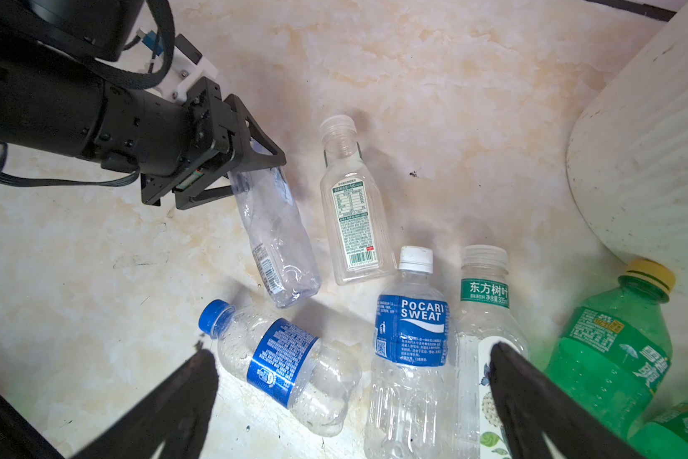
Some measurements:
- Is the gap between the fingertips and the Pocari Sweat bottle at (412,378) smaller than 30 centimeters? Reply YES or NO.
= YES
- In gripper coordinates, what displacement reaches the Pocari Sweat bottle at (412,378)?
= 4.9 centimeters to the right, then 12.6 centimeters down, then 7.4 centimeters forward
